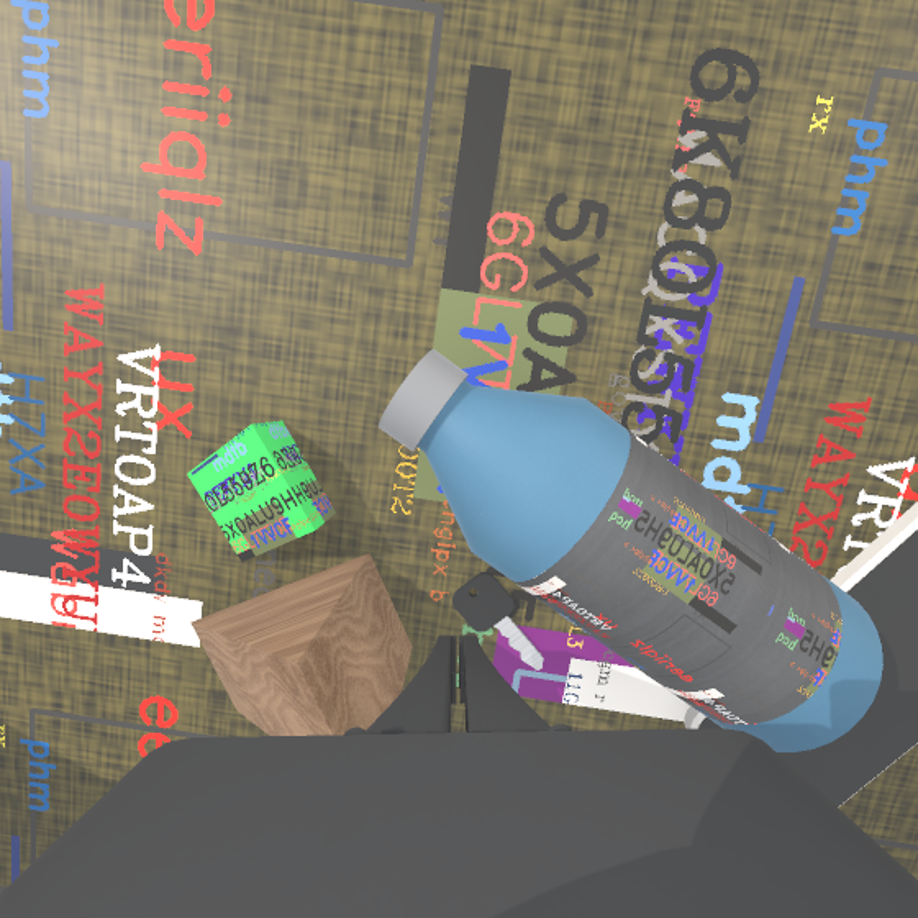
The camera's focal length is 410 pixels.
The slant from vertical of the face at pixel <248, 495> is 63°.
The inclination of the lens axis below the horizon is 82°.
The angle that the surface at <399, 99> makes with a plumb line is 90°.
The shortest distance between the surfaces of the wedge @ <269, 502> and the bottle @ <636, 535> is 0.040 m.
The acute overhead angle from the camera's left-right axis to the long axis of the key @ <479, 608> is 50°.
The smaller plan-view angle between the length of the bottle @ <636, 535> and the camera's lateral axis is 36°.
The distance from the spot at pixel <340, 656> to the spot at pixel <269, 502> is 0.063 m.
